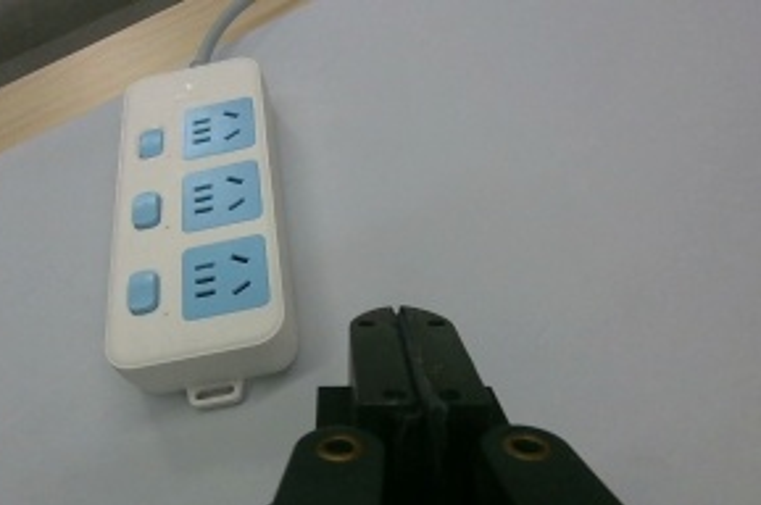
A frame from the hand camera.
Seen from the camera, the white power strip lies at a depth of twenty-one centimetres.
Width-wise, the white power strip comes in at seven centimetres.
